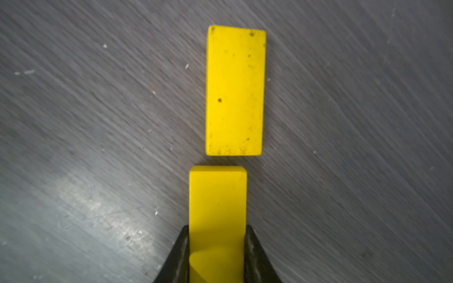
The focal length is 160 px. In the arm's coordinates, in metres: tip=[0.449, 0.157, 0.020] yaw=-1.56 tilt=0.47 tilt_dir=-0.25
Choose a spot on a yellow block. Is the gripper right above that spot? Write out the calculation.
Yellow block: pixel (217, 196)
Going straight down, the gripper lands at: (220, 232)
Gap right in the picture ≈ -0.004 m
Gap up in the picture ≈ 0.025 m
Picture right, in the arm's axes = (cos(yaw), sin(yaw)) = (cos(-1.56), sin(-1.56)) = (0.011, -1.000)
Picture up, in the arm's axes = (-sin(yaw), cos(yaw)) = (1.000, 0.011)
Move = gap right × picture right + gap up × picture up = -0.004 × (0.011, -1.000) + 0.025 × (1.000, 0.011) = (0.025, 0.004) m
Target = tip + move = (0.449, 0.157) + (0.025, 0.004) = (0.474, 0.161) m
Distance to move = √(0.025² + 0.004²) = 0.025 m
Lined up (within 0.02 m)? 0.025 ≥ 0.02, so no
